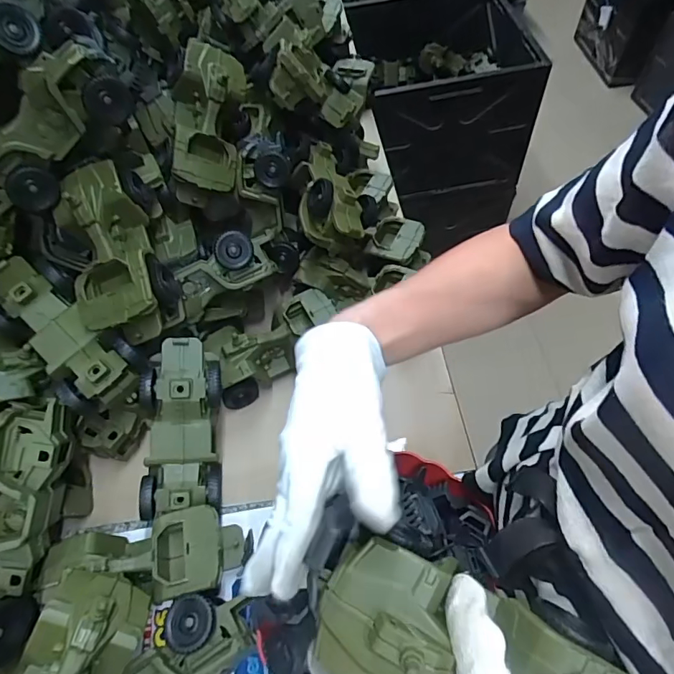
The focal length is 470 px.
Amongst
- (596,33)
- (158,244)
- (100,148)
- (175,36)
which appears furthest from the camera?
(596,33)

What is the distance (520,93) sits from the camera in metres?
1.060

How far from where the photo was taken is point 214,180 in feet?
1.856

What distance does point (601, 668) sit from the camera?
236mm

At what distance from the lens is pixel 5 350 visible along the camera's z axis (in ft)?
1.589

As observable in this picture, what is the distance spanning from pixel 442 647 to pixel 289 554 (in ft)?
0.297

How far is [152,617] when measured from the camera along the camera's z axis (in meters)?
0.478

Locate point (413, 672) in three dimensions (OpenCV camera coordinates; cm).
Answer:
(3.6, 15.6, 21.9)

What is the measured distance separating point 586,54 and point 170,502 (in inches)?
97.83

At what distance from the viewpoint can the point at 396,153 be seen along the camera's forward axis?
1.099 meters

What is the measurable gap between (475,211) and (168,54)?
2.964 feet

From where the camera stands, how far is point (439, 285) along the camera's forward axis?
0.340 meters

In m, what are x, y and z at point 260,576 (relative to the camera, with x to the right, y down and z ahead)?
(-0.046, 0.145, 0.283)

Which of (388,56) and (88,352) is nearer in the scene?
(88,352)

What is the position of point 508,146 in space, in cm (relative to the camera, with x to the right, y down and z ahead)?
(42.7, -47.6, 117.4)

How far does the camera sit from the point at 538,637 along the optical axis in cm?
24.9

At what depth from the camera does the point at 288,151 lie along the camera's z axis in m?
0.637

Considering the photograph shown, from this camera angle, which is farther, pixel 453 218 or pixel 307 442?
pixel 453 218

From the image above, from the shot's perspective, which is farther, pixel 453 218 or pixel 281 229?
pixel 453 218

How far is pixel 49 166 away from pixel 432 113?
2.750ft

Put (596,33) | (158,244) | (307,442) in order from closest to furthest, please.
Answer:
(307,442) → (158,244) → (596,33)

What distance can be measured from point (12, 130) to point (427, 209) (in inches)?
39.78

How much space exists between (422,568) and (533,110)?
116.7 cm
